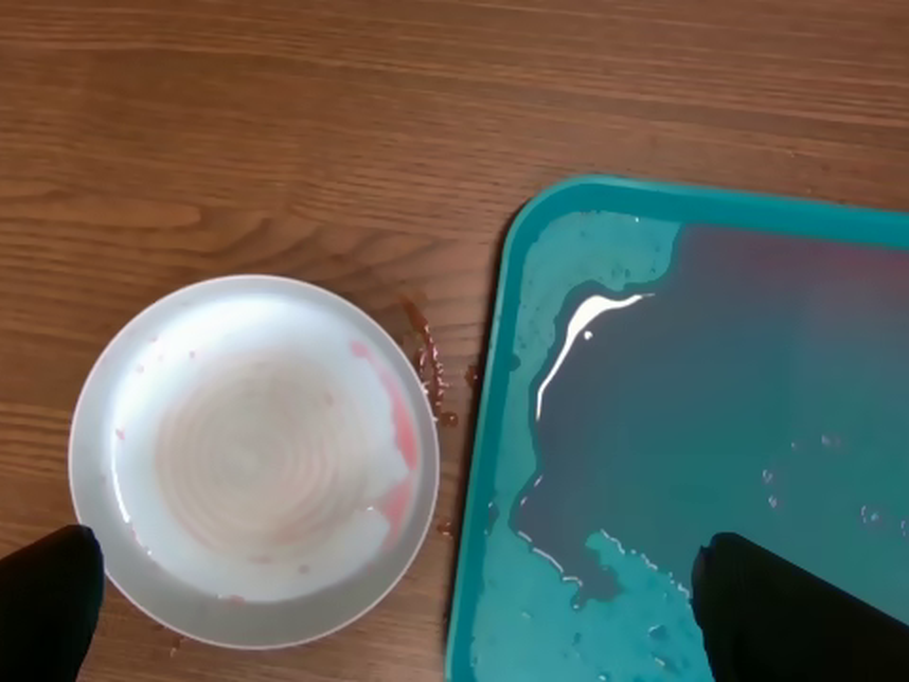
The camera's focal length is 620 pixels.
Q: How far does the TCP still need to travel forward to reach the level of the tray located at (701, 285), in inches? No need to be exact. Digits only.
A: 9
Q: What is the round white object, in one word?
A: Plate
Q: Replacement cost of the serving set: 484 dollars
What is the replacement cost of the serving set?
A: 484 dollars
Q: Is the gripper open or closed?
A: The gripper is open.
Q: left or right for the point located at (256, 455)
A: left
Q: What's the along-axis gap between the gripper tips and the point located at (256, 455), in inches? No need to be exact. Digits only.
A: 8
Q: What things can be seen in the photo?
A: A plate, a tray, spilled liquid, a wooden table and gripper fingers
